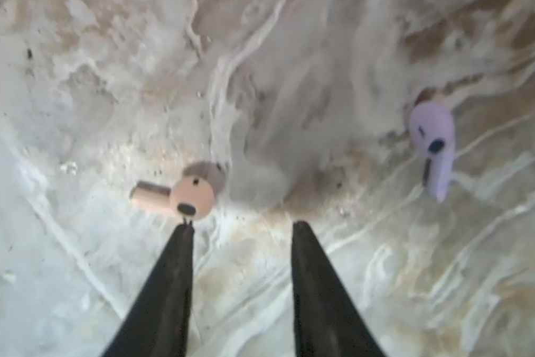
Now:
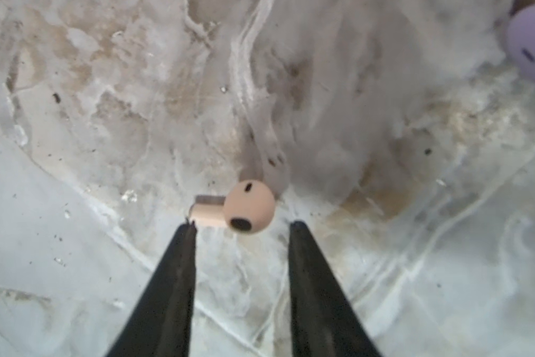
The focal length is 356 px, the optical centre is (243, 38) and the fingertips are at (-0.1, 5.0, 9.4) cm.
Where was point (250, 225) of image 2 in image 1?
[195, 211]
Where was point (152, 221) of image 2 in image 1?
[84, 197]
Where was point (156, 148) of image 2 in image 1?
[116, 129]
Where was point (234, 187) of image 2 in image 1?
[180, 180]
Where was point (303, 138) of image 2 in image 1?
[251, 153]
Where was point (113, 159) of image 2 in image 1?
[66, 128]
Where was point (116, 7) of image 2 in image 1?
out of view
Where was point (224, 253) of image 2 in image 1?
[146, 239]
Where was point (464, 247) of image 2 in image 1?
[344, 264]
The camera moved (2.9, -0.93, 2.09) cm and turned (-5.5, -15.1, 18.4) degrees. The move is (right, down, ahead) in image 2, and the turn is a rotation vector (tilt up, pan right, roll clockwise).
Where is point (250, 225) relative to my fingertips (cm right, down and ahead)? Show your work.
Same point in image 1: (195, 211)
Lens distortion: small
Without the rotation = (195, 211) rotated by (5.5, 15.1, -18.4) degrees = (339, 165)
Shift in x = 339 - 250 = 89 px
Pixels from centre = 339 - 243 = 96 px
Depth = (focal length * move right - pixels from centre * move ahead) / shift = (356 * 2.9 - 96 * 2.09) / 89 = (1032.4 - 200.64) / 89 = 831.76 / 89 = 9.3 cm
Right of the camera: about 0.2 cm
Down from the camera: about 4.6 cm
Offset = (right, down, depth) - fingertips = (0.2, 4.6, 9.3) - (-0.1, 5.0, 9.4) = (0.3, -0.4, -0.1) cm
Between the fingers? yes
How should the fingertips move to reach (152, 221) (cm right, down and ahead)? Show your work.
Same point in image 1: (84, 197)
Lens distortion: small
Without the rotation = (84, 197) rotated by (5.5, 15.1, -18.4) degrees = (235, 174)
Shift in x = 235 - 152 = 83 px
Pixels from centre = 235 - 243 = -8 px
Depth = (focal length * move right - pixels from centre * move ahead) / shift = (356 * 2.9 - (-8) * 2.09) / 83 = (1032.4 - (-16.72)) / 83 = 1049.12 / 83 = 12.6 cm
Right of the camera: about -3.2 cm
Down from the camera: about 6.1 cm
Offset = (right, down, depth) - fingertips = (-3.2, 6.1, 12.6) - (-0.1, 5.0, 9.4) = (-3.1, 1.1, 3.2) cm
Between the fingers? no
